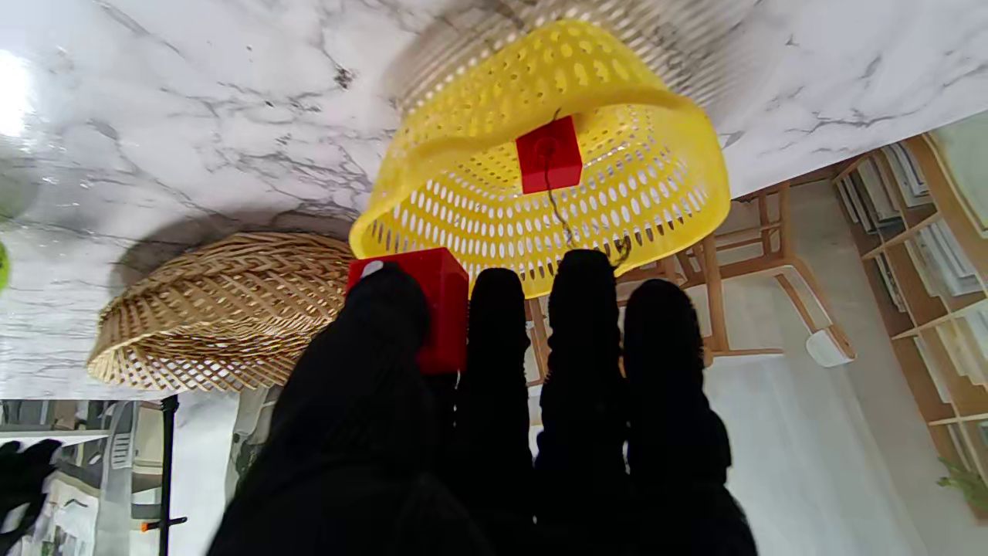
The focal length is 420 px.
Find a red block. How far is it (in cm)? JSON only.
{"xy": [546, 145], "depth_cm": 21.9}
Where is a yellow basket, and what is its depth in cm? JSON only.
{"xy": [650, 198], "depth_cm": 25.1}
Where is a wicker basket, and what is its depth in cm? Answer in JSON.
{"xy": [268, 298], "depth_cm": 27.4}
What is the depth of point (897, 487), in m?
0.49
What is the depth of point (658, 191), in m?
0.25
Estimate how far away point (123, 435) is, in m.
1.43
